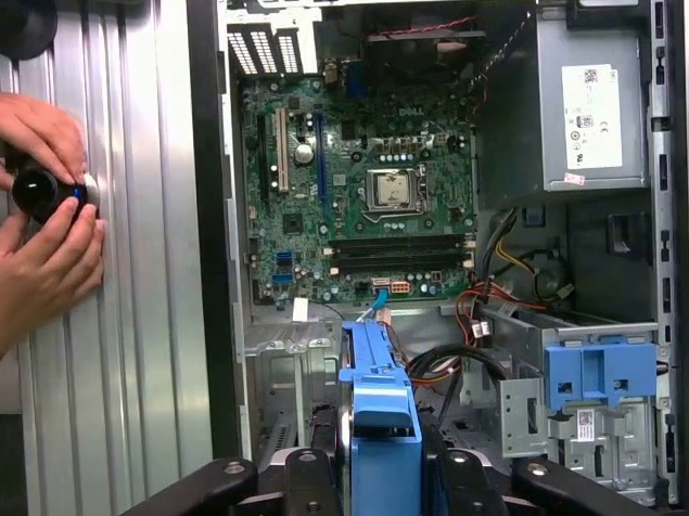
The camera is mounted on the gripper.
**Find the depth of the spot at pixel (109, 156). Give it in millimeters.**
476 mm.

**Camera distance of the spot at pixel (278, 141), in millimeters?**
445 mm.

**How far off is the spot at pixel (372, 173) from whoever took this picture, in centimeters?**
45.8 cm.

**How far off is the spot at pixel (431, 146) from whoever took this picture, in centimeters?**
46.3 cm.

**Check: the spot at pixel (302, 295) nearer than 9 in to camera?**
No.

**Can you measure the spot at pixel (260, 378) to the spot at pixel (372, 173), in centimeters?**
25.7 cm.

